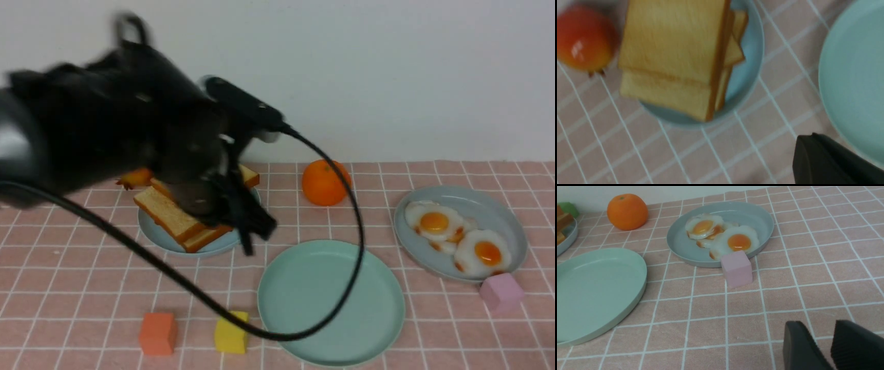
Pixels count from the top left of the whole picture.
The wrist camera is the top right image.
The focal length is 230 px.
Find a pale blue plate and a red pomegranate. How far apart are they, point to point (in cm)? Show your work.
Pale blue plate: pixel (748, 63), depth ≈ 29.2 cm
Red pomegranate: pixel (585, 40), depth ≈ 27.1 cm
Difference across the image ≈ 19.5 cm
Depth difference = 29.2 − 27.1 = 2.1 cm
Straight-line distance = √(difference across the image² + depth difference²) = √(19.5² + 2.1²) = 19.6 cm
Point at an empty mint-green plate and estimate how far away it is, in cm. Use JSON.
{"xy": [853, 76], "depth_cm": 27.8}
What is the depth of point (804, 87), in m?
0.289
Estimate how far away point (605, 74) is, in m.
0.355
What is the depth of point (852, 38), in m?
0.274
